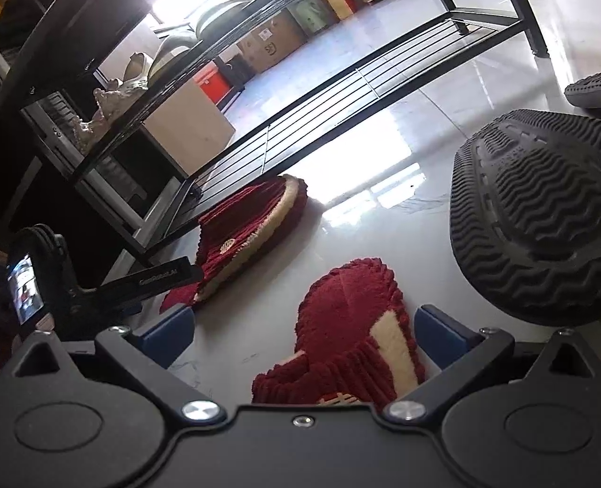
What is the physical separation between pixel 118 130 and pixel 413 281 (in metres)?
0.46

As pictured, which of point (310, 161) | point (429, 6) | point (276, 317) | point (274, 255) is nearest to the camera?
point (276, 317)

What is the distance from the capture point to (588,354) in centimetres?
6.4

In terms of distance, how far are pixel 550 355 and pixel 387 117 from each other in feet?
1.69

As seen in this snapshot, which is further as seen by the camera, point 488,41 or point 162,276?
point 488,41

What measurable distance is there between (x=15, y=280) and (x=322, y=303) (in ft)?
0.85

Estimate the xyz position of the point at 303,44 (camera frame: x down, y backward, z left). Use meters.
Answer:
(-1.600, -2.513, -0.017)

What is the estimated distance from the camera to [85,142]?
477mm

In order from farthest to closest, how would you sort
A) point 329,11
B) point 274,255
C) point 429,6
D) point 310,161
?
1. point 329,11
2. point 429,6
3. point 310,161
4. point 274,255

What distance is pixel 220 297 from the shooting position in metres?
0.45

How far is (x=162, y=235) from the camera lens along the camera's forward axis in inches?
25.19

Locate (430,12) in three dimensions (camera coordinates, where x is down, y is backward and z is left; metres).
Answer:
(-0.812, -0.992, -0.460)

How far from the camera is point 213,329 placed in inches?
15.91

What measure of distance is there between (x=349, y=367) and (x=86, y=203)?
1.791 ft

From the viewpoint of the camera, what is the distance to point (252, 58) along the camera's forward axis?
2552mm

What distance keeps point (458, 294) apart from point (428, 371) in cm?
6.6

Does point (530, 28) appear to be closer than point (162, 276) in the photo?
No

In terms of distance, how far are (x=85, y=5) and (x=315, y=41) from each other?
7.079ft

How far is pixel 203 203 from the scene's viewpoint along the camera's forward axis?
0.81 metres

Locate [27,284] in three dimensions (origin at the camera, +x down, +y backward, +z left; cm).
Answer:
(3.4, -21.0, 20.9)

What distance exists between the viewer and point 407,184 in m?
0.37

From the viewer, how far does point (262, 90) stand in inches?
68.02
